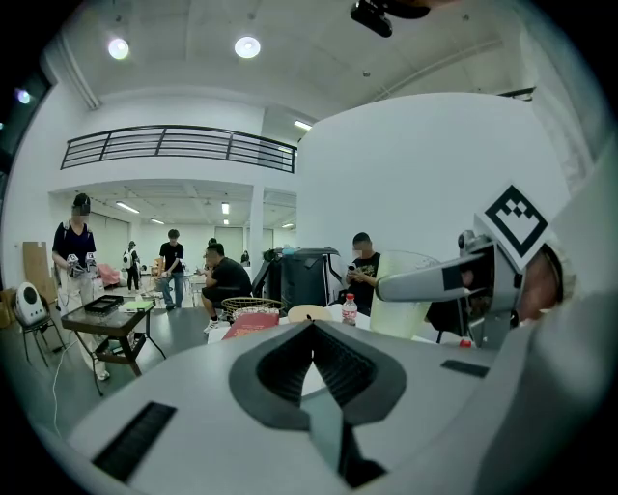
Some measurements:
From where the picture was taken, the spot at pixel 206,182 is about 232 centimeters away.
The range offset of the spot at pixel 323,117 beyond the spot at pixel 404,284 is 342 centimeters.
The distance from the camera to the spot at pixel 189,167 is 207 centimeters.
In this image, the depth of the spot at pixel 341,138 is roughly 190 centimeters.
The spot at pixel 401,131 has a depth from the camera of 114 centimeters.
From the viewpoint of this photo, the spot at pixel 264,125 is 392 centimeters away.
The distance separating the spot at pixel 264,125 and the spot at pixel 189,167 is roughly 329 centimeters.
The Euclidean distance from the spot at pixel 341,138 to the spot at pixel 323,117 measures 281 centimeters.
